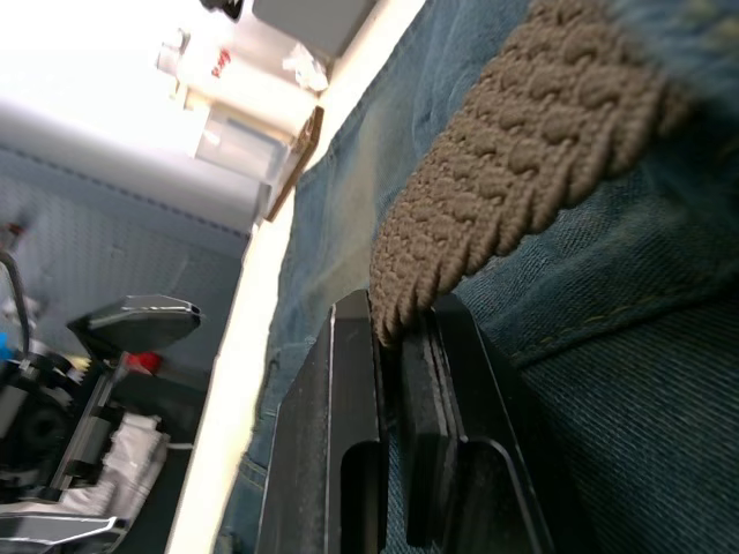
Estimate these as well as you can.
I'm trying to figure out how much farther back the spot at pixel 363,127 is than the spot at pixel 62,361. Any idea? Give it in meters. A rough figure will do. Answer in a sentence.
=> The spot at pixel 363,127 is more remote from the camera than the spot at pixel 62,361 by 0.14 meters.
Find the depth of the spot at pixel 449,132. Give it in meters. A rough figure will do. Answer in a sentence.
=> The distance from the camera to the spot at pixel 449,132 comes out to 0.08 meters.
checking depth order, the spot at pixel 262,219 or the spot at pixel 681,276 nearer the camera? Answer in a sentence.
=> Between the spot at pixel 262,219 and the spot at pixel 681,276, the one closer to the camera is the spot at pixel 681,276.
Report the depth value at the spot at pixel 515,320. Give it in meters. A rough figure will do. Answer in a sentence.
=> The distance from the camera to the spot at pixel 515,320 is 0.10 meters.
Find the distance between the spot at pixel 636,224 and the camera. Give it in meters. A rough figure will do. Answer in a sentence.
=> In this image, the depth of the spot at pixel 636,224 is roughly 0.08 meters.
